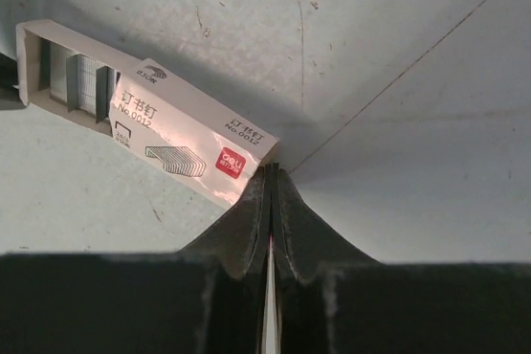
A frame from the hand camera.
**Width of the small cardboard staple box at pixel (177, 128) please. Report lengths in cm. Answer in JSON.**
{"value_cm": 3.0}

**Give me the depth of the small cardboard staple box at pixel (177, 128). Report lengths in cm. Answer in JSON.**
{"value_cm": 13.3}

